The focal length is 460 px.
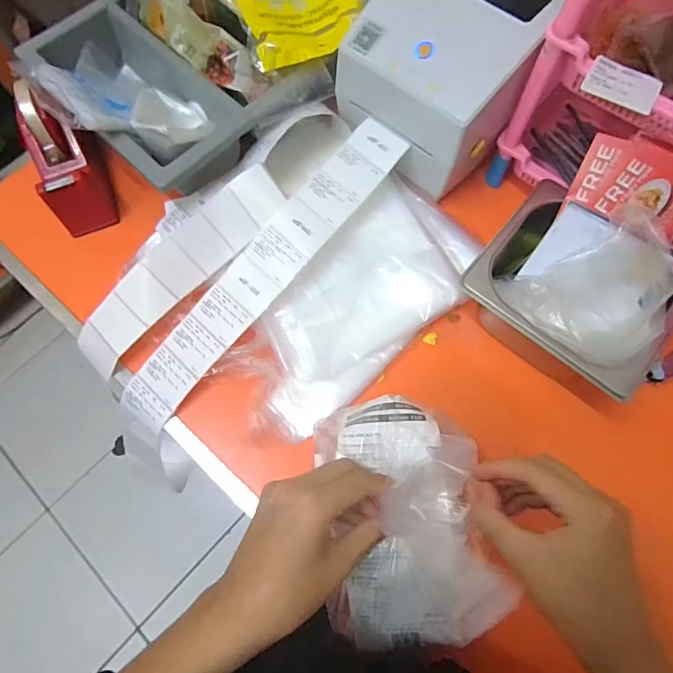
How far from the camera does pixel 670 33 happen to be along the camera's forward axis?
0.410 meters

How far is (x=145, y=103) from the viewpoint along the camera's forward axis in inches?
19.82

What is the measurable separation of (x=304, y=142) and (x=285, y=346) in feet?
0.870

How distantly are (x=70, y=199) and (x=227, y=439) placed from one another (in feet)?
1.032

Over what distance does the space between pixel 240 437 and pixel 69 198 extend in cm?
32.1

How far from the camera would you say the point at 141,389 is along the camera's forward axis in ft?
1.599

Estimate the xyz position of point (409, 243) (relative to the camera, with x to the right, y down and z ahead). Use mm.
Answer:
(81, -105, 508)

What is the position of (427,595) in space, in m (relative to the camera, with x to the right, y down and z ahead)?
(0.064, 0.182, 0.332)

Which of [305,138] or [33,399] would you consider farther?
[33,399]

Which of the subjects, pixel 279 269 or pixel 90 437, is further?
pixel 90 437

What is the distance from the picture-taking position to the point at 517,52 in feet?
1.381

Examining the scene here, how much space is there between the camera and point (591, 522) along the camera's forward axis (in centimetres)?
26.7

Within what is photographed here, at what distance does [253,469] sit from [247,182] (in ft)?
0.992

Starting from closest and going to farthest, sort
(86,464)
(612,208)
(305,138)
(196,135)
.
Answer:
(612,208)
(196,135)
(305,138)
(86,464)

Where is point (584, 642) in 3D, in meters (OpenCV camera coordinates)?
(0.140, 0.171, 0.266)

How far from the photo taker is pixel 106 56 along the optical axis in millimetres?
571

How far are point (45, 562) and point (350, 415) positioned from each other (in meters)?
1.293

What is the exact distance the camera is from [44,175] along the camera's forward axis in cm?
51.1

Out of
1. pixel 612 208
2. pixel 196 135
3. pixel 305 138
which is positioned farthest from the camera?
pixel 305 138

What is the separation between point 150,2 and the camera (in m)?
0.492

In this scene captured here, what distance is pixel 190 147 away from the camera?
48.6 centimetres

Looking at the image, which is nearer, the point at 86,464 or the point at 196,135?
the point at 196,135

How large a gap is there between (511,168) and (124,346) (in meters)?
0.501
